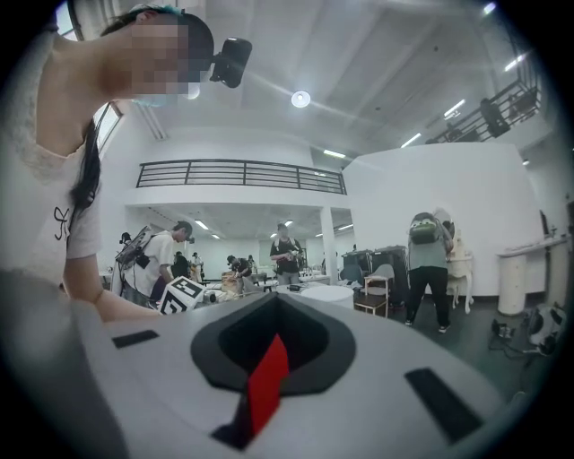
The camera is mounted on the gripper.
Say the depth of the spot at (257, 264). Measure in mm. 5742 millimeters
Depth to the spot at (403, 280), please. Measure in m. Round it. 1.73 meters
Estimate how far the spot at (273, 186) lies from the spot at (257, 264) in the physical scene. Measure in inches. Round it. 145 inches
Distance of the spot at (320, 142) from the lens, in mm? 4021 millimeters
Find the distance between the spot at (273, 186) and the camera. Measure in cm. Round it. 327 centimeters
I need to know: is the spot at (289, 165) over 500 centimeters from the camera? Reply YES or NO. NO
